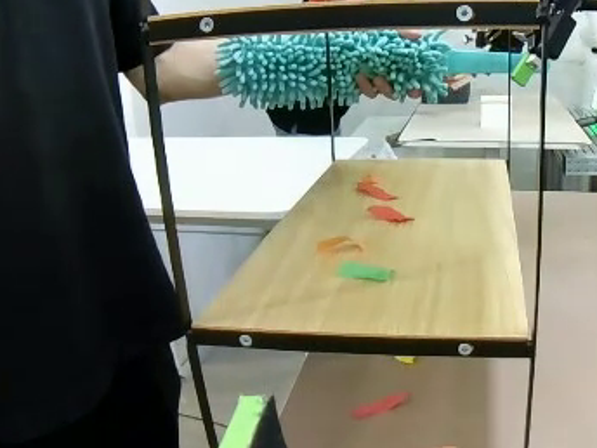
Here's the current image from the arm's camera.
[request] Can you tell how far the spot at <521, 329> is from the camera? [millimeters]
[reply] ~329mm
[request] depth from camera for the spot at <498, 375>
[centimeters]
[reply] ~55.7cm
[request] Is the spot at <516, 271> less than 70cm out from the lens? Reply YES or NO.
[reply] YES
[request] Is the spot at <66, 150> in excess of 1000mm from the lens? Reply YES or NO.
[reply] NO
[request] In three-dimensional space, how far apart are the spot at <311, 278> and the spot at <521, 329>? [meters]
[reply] ~0.147m
